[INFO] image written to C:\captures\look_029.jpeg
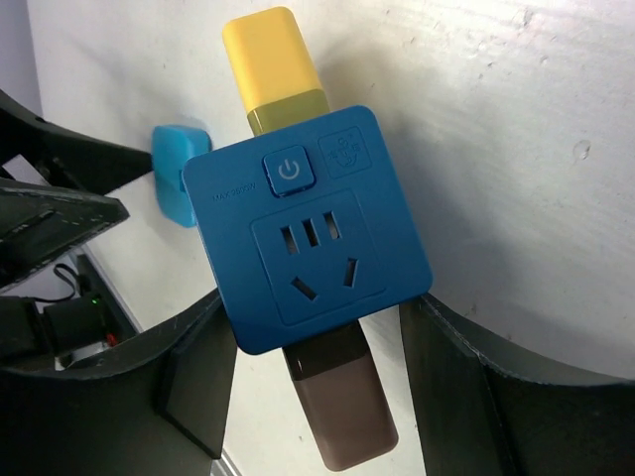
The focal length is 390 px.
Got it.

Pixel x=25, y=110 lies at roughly 27.0 cm from the camera.
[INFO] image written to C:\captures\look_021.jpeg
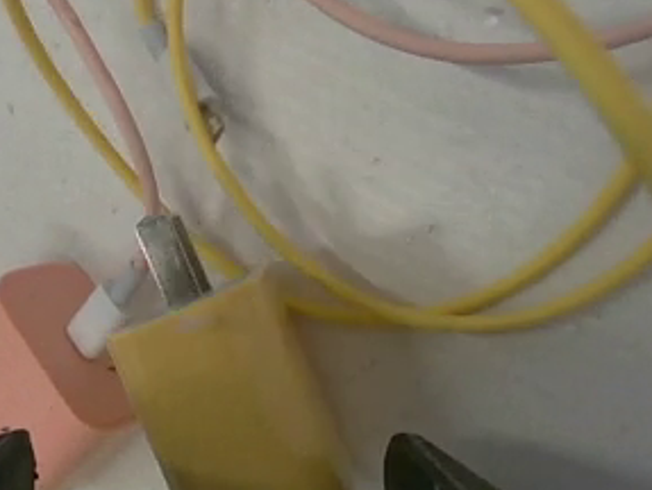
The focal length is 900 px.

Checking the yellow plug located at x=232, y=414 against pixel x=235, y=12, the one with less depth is the yellow plug located at x=232, y=414.
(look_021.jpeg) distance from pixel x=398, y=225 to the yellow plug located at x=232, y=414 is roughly 4.7 cm
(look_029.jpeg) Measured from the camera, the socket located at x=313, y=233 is 10.9 cm away.
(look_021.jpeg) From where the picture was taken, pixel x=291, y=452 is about 13.5 cm away.
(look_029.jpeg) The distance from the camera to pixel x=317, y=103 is 12.5 cm.
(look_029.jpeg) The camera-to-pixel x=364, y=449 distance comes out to 12.2 cm.
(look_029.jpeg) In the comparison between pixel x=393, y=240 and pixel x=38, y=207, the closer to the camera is pixel x=393, y=240.
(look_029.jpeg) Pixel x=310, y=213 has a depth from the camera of 10.8 cm.
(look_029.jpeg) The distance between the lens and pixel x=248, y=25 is 12.6 cm.
